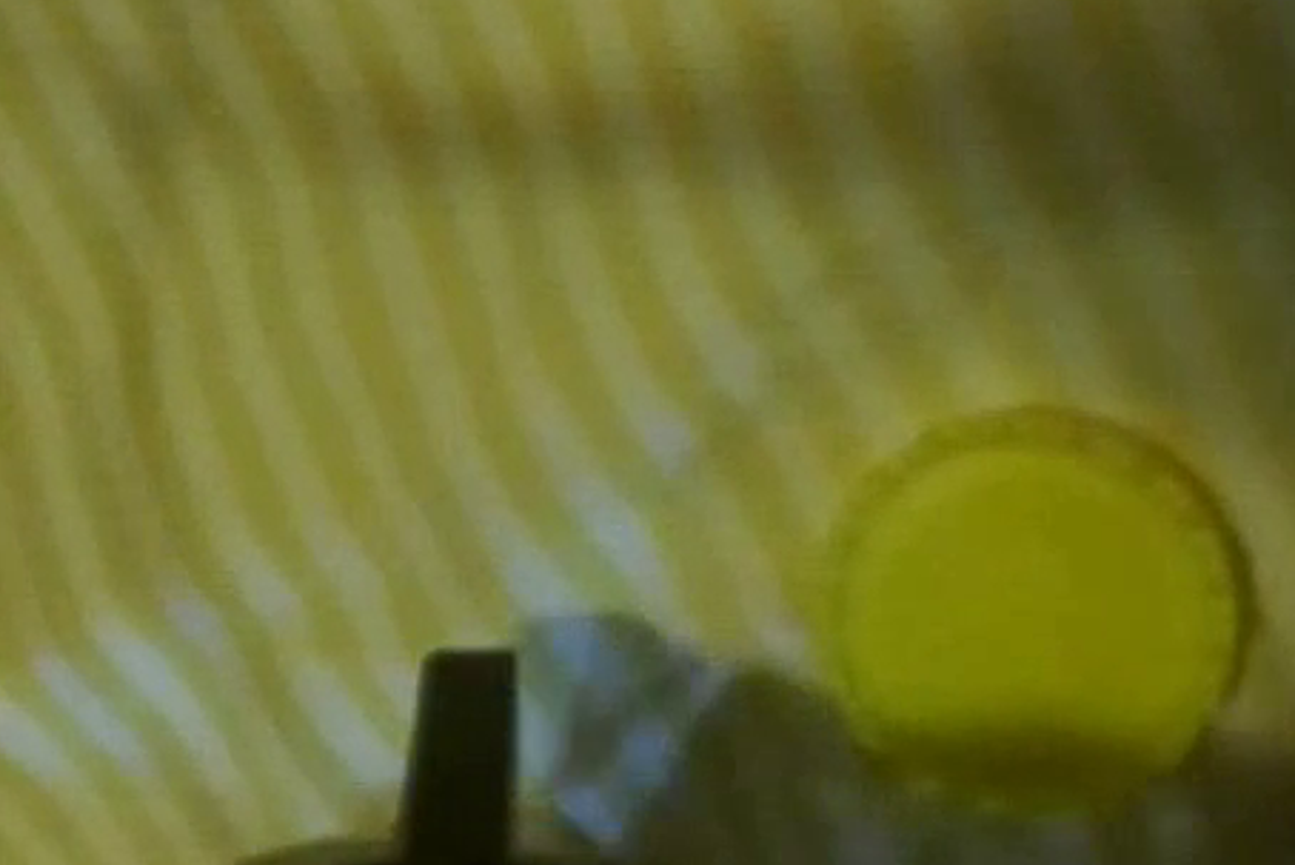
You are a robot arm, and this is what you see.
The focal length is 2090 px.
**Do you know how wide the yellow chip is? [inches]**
1.2 inches

